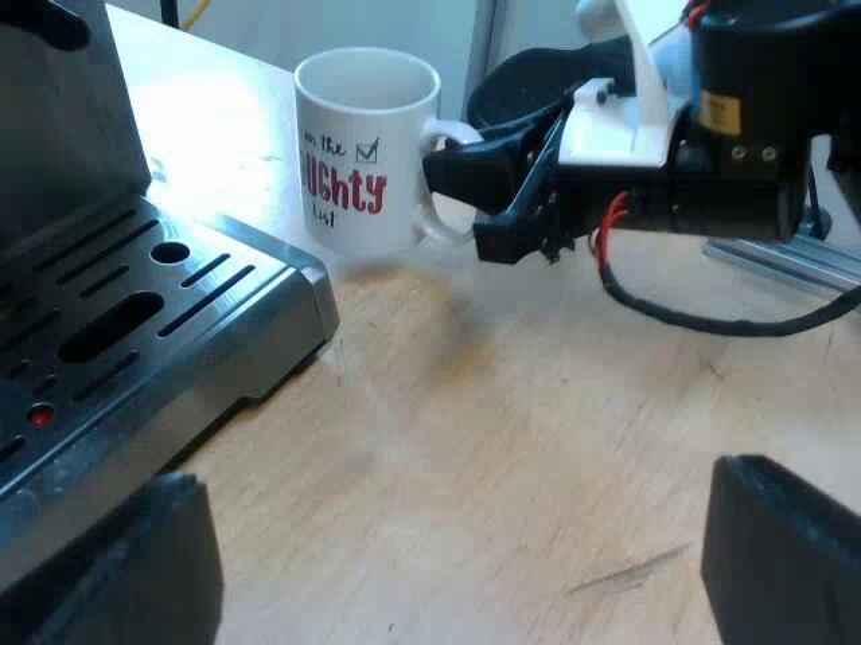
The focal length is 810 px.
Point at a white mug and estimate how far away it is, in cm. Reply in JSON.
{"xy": [369, 124], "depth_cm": 42.3}
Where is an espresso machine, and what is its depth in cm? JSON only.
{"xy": [151, 321], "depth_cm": 37.6}
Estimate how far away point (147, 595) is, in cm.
9.5
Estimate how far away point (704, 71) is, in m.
0.322
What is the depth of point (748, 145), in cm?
33.0
